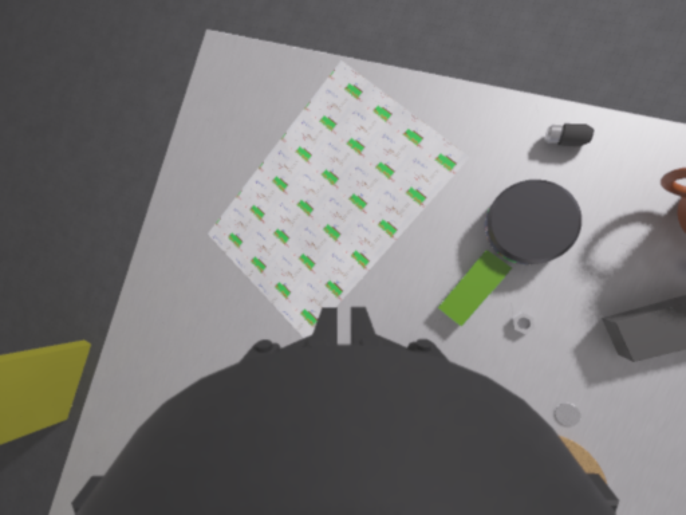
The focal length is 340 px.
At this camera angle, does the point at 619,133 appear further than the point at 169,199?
No

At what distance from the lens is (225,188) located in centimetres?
49.0

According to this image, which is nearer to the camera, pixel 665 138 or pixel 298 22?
pixel 665 138

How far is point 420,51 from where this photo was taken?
1.189 metres

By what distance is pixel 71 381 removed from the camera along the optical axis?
1554mm

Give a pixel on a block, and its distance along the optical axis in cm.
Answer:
(474,287), 36.8 cm

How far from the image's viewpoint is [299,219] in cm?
45.3

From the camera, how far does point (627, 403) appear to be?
0.339 m

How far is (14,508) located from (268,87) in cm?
242.3

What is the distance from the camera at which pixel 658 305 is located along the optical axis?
1.070 feet

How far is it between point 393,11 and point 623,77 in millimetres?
761

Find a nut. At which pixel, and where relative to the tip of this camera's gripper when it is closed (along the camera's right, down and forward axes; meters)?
(528, 327), offset (0.194, 0.047, 0.233)

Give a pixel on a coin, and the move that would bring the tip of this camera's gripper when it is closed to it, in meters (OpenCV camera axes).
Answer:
[567, 413], offset (0.229, 0.132, 0.224)

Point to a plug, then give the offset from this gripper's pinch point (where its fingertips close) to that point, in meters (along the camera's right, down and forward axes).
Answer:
[570, 134], offset (0.227, -0.150, 0.218)

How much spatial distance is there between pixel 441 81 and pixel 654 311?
0.320 meters

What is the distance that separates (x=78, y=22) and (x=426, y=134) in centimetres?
216.4

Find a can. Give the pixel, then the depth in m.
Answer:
[533, 221], 0.339 m

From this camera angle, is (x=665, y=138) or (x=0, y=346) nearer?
(x=665, y=138)

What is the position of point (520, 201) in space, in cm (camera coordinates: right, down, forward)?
(17.7, -5.5, 34.4)

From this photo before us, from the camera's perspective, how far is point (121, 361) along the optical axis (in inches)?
21.00

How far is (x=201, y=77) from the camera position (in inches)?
20.14

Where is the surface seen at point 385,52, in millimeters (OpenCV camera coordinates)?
(150, -727, 1226)
